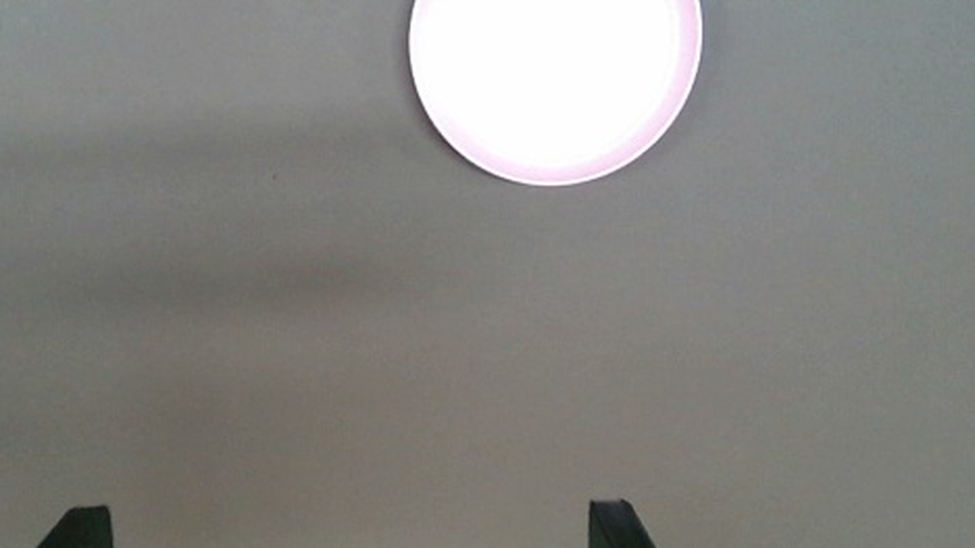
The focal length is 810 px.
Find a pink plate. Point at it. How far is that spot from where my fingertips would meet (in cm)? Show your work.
Where the fingertips would meet: pixel (351, 515), depth ≈ 16.4 cm
Pink plate: pixel (555, 26), depth ≈ 55.6 cm
Ahead = object depth − fingertip depth = 55.6 − 16.4 = 39.2 cm
Right of the fingertips ≈ 11.5 cm
Down from the fingertips ≈ -19.5 cm
Distance = √(ahead² + right² + down²) = √(39.2² + 11.5² + (-19.5)²) = 45.3 cm
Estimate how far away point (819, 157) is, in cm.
57.9
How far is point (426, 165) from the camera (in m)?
0.595
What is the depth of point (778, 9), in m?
0.555
